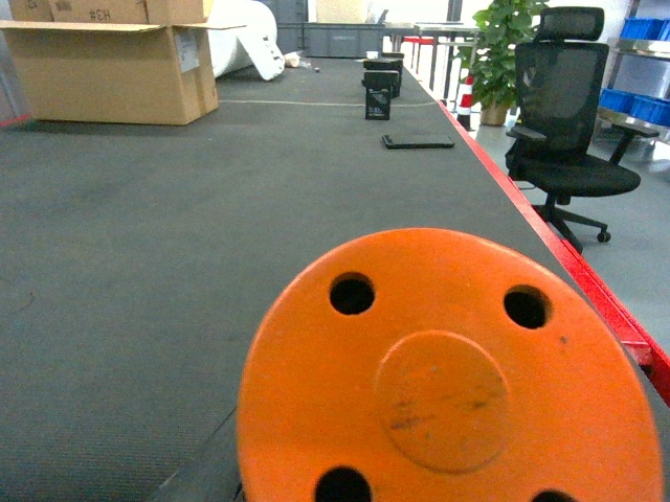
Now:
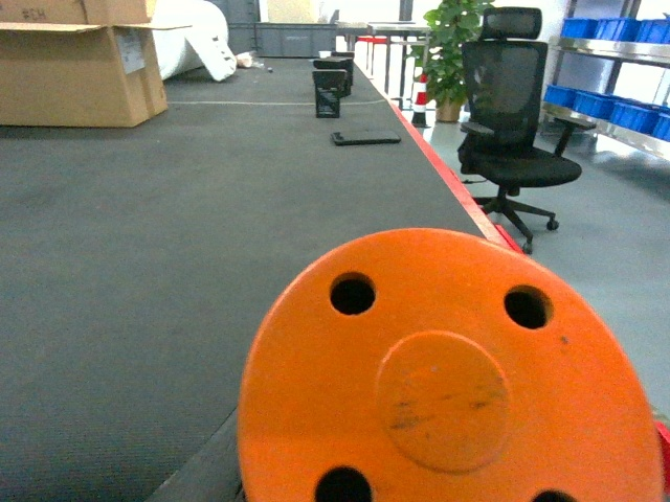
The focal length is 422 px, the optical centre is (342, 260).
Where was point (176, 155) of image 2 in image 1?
[227, 154]
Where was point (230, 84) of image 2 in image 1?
[278, 83]
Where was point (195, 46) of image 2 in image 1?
[245, 45]
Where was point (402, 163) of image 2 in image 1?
[456, 169]
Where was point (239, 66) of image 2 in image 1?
[287, 65]
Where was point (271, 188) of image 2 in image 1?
[322, 191]
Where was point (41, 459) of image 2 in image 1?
[102, 463]
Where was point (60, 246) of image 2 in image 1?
[118, 242]
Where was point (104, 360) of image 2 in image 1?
[161, 363]
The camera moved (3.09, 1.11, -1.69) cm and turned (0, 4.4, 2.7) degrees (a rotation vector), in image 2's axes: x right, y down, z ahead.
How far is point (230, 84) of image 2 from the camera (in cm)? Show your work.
Same point in image 1: (278, 83)
Lens distortion: small
With the camera's turn undone = (278, 83) rotated by (0, -4.4, -2.7) degrees = (236, 84)
Parallax in x = 236 - 230 = 6 px, too small to triangulate
Depth by eye ≈ 183.8 cm
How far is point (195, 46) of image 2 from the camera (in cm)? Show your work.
Same point in image 1: (245, 45)
Lens distortion: small
With the camera's turn undone = (245, 45) rotated by (0, -4.4, -2.7) degrees = (200, 46)
Parallax in x = 200 - 195 = 5 px, too small to triangulate
Depth by eye ≈ 180.5 cm
